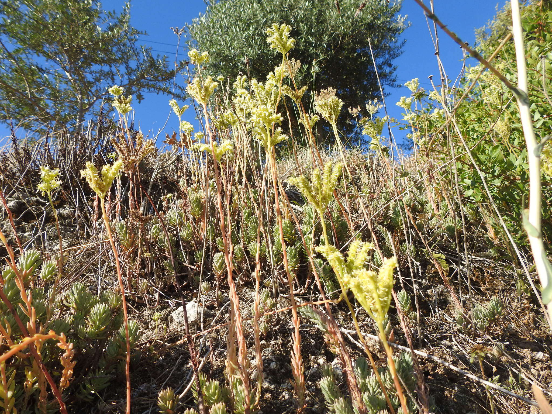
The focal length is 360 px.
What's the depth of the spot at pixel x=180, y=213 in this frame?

684 millimeters

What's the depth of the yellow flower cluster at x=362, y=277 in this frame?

245 millimeters

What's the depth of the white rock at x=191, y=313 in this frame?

516 millimeters

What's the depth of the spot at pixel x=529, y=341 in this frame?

458 millimeters

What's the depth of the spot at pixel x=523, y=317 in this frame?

494 millimeters

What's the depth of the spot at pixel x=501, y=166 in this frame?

517 millimeters

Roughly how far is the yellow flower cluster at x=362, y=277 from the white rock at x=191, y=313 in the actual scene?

344 millimeters

